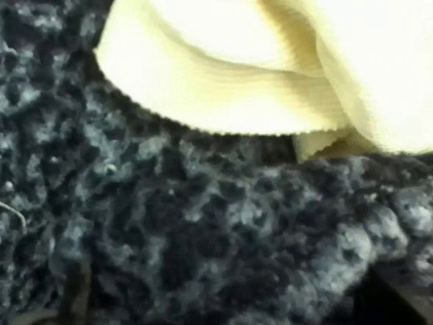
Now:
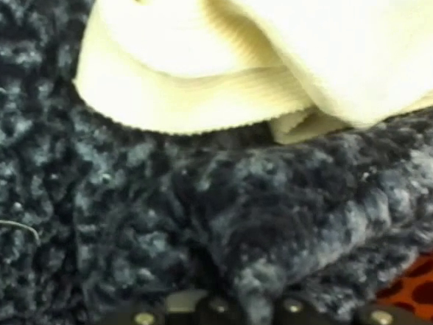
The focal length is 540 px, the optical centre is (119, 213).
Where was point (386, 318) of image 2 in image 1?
on the gripper
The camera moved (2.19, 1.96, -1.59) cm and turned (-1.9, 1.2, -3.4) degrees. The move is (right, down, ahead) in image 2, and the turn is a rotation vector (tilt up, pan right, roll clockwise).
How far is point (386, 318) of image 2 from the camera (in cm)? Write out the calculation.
Match in image 1: it moves with the camera, so can't triangulate
Estimated depth ≈ 11.9 cm
